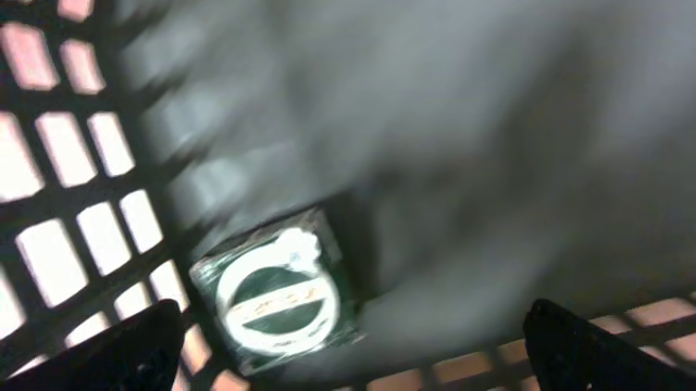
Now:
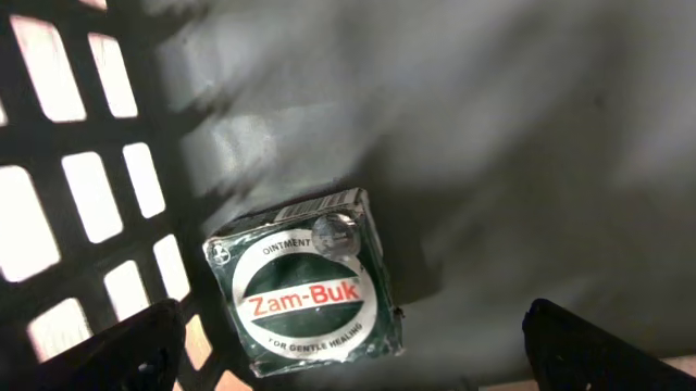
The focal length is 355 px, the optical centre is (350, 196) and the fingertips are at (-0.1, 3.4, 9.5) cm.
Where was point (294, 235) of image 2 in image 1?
[264, 251]
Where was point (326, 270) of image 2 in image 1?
[293, 277]
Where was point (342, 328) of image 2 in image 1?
[310, 324]
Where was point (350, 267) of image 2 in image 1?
[311, 273]
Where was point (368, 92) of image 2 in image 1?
[322, 128]
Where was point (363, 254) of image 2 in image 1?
[321, 261]
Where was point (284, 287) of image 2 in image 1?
[260, 295]
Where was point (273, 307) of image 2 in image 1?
[254, 313]
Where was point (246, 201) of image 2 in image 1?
[226, 228]
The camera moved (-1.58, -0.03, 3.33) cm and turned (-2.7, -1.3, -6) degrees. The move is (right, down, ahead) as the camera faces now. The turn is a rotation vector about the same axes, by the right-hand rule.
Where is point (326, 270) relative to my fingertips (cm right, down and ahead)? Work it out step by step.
Same point in image 1: (293, 277)
Lens distortion: small
Corrected for the turn = (293, 277) rotated by (2.7, 1.3, 6) degrees = (295, 253)
Shift in x = 295 - 326 = -31 px
Pixels from centre = 295 - 350 = -55 px
Depth = (focal length × move right - pixels from centre × move ahead) / shift = (355 × (-1.58) - (-55) × 3.33) / (-31) = (-560.9 - (-183.15)) / (-31) = -377.75 / (-31) = 12.2 cm
Right of the camera = (x - centre x) × depth / focal length = (326 - 350) × 12.2 / 355 = -0.8 cm
Down from the camera = (y - centre y) × depth / focal length = (270 - 196) × 12.2 / 355 = 2.5 cm
Offset = (right, down, depth) - fingertips = (-0.8, 2.5, 12.2) - (-0.1, 3.4, 9.5) = (-0.7, -0.9, 2.7) cm
Would closing now pinch that exact spot? no
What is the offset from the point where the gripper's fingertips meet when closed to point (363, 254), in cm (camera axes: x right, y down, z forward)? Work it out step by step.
Same point in image 1: (321, 261)
Lens distortion: small
Corrected for the turn = (321, 261) rotated by (2.7, 1.3, 6) degrees = (324, 241)
Shift in x = 324 - 363 = -39 px
Pixels from centre = 324 - 350 = -26 px
Depth = (focal length × move right - pixels from centre × move ahead) / shift = (355 × (-1.58) - (-26) × 3.33) / (-39) = (-560.9 - (-86.58)) / (-39) = -474.32 / (-39) = 12.2 cm
Right of the camera = (x - centre x) × depth / focal length = (363 - 350) × 12.2 / 355 = 0.4 cm
Down from the camera = (y - centre y) × depth / focal length = (254 - 196) × 12.2 / 355 = 2.0 cm
Offset = (right, down, depth) - fingertips = (0.4, 2.0, 12.2) - (-0.1, 3.4, 9.5) = (0.5, -1.4, 2.7) cm
Would closing now pinch that exact spot? no
